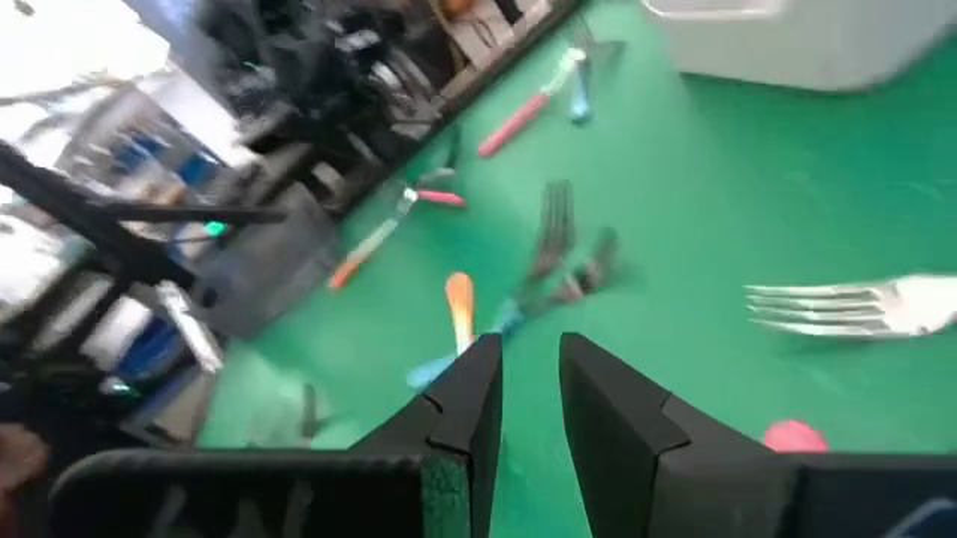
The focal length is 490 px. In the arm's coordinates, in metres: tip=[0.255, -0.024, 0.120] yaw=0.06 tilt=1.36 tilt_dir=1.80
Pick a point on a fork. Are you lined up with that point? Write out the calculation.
Fork: pixel (845, 305)
Where the gripper would land, going straight down: below the image
Error right in the image ≈ 0.082 m
Error up in the image ≈ 0.075 m
Image right, in the arm's axes = (cos(yaw), sin(yaw)) = (cos(0.06), sin(0.06)) = (0.998, 0.060)
Image up, in the arm's axes = (-sin(yaw), cos(yaw)) = (-0.060, 0.998)
Move = error right * image right + error up * image up = 0.082 * (0.998, 0.060) + 0.075 * (-0.060, 0.998) = (0.077, 0.080) m
Target = tip + move = (0.255, -0.024) + (0.077, 0.080) = (0.332, 0.056) m
Distance to move = sqrt(0.077^2 + 0.080^2) = 0.111 m
Lined up (within 0.02 m)? 0.111 >= 0.02, so no
